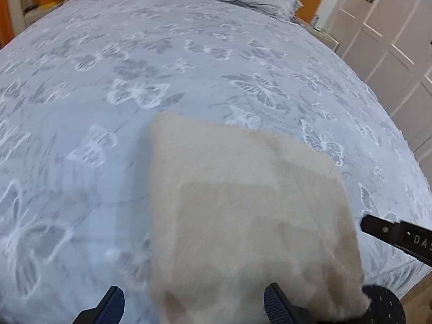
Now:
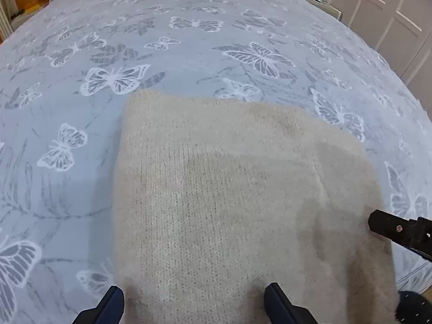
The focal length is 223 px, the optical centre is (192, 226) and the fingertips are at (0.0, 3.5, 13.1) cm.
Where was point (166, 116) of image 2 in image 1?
[184, 136]
